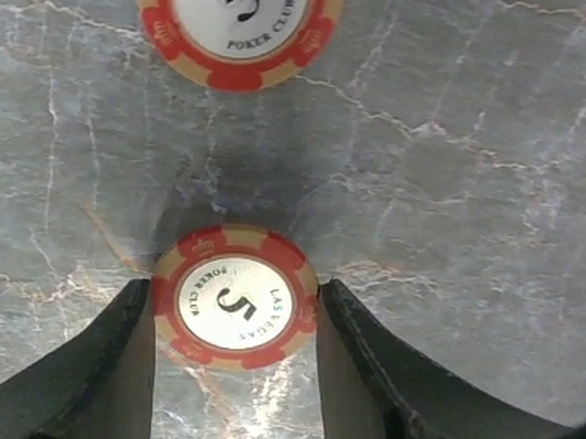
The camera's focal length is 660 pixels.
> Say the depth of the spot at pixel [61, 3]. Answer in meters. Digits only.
0.121
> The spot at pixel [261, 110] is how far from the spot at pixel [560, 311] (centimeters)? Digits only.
10.9
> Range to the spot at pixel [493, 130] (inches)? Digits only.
6.2
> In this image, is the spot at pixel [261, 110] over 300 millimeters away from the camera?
no
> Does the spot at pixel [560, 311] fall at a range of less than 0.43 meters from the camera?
yes
